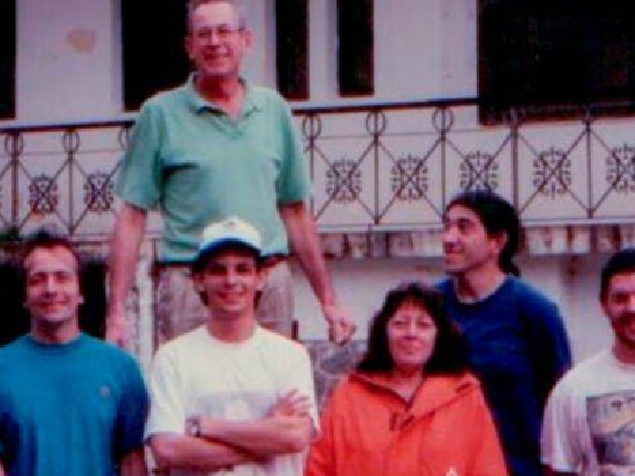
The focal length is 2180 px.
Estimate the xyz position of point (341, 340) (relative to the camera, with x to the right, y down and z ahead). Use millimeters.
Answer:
(97, 409, 8693)

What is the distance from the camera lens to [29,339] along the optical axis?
7681 millimetres

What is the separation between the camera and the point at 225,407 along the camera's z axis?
7.59 meters

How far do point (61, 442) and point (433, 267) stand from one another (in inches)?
367

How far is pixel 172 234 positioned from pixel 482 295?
1.25 meters

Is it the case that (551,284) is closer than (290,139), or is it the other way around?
(290,139)

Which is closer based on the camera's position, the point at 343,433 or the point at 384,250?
the point at 343,433

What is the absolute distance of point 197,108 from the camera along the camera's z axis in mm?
8569

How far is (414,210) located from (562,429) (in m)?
9.46

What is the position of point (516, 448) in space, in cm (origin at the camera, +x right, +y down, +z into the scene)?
(75, 79, 823)

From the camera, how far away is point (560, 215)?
1662 cm

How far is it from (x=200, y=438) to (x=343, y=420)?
0.58 m

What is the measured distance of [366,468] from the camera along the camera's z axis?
7683 millimetres

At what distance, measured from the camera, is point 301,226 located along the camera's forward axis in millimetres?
8931

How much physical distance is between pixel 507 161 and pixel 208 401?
9.56 meters

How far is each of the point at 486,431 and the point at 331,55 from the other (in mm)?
10579

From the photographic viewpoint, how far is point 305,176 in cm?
896

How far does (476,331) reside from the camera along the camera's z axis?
8254 mm

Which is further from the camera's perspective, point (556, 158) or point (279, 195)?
point (556, 158)

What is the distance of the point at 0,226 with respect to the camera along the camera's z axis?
1873 cm

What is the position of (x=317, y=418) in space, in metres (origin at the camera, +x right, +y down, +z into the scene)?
(0.00, 0.64, 7.80)
